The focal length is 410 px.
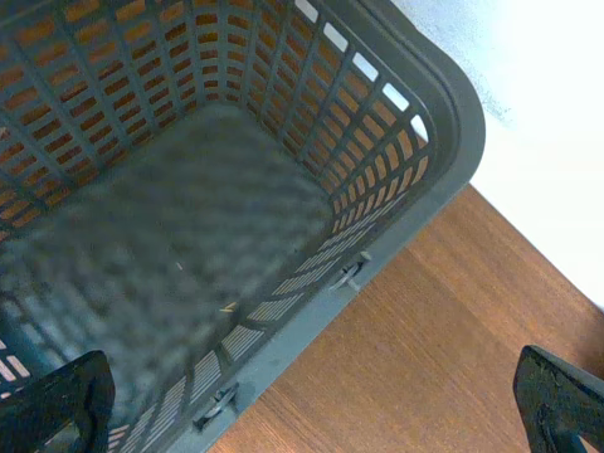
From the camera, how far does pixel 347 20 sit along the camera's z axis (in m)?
0.310

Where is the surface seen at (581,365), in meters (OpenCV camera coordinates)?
(0.391, 0.194, 0.551)

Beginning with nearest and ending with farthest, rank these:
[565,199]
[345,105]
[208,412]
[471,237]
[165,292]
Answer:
1. [208,412]
2. [345,105]
3. [165,292]
4. [565,199]
5. [471,237]

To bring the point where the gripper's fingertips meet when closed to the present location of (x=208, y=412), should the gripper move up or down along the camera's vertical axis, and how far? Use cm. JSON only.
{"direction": "down", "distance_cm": 5.7}

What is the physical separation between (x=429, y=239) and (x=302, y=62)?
30.7cm

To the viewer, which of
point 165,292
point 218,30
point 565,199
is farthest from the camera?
point 565,199

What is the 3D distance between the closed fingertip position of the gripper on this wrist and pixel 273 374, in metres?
0.131

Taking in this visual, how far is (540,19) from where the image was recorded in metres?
0.379

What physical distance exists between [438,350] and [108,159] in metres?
0.461

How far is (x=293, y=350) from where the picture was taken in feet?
0.727

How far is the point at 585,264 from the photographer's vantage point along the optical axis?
547 mm

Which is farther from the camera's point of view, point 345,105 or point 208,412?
point 345,105

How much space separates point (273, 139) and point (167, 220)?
163 mm

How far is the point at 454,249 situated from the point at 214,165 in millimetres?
345

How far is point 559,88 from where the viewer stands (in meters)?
0.411

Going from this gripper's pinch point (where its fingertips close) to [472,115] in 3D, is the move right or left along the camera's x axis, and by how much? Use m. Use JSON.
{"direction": "right", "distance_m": 0.117}

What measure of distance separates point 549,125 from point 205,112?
0.404m

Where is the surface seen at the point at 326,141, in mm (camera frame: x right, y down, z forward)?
(27, -91, 439)

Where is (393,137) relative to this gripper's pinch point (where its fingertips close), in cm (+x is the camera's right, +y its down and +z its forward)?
(7.6, -11.0, 25.5)

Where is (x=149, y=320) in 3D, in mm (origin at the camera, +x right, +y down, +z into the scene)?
(-164, 101, 445)

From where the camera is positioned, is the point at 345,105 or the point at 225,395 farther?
the point at 345,105

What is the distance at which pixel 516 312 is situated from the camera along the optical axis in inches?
21.89

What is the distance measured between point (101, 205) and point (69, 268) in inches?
2.96

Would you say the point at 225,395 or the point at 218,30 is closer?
the point at 225,395

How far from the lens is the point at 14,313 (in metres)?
0.424

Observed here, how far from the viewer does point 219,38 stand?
420mm

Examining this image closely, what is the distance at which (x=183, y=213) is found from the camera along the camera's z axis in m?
0.480
